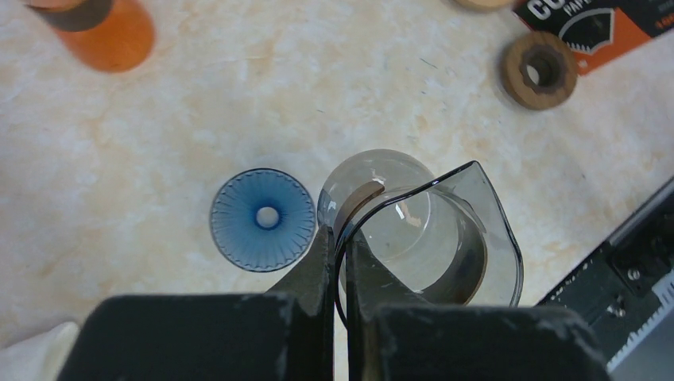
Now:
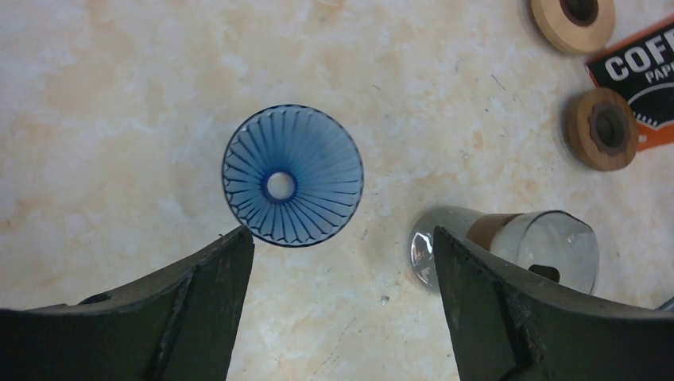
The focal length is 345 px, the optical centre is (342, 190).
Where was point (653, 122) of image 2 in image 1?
[586, 48]
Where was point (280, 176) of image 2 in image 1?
[264, 210]
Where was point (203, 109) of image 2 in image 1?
[193, 179]
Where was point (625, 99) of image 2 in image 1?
[555, 35]
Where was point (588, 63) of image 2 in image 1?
[514, 10]
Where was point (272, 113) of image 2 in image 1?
[233, 182]
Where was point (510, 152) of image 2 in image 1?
[455, 121]
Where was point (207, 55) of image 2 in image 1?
[182, 138]
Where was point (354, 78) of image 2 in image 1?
[299, 111]
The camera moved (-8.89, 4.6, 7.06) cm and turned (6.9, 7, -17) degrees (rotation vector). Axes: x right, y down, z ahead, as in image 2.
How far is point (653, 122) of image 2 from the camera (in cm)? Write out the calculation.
Same point in image 1: (586, 48)
Lens distortion: small
Without the rotation = (586, 48) rotated by (-6.9, -7, 17) degrees = (544, 165)
Disparity in x = 544 - 653 = -109 px
Pixels from centre = 544 - 342 = 202 px
Depth = (focal length * move right - pixels from centre * move ahead) / disparity = (345 * (-8.89) - 202 * 7.06) / (-109) = (-3067.05 - 1426.12) / (-109) = -4493.17 / (-109) = 41.2 cm
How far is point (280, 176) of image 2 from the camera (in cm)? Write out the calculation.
Same point in image 1: (264, 210)
Lens distortion: small
Without the rotation = (264, 210) rotated by (-6.9, -7, 17) degrees = (209, 222)
Disparity in x = 209 - 280 = -71 px
Pixels from centre = 209 - 342 = -133 px
Depth = (focal length * move right - pixels from centre * move ahead) / disparity = (345 * (-8.89) - (-133) * 7.06) / (-71) = (-3067.05 - (-938.98)) / (-71) = -2128.07 / (-71) = 30.0 cm
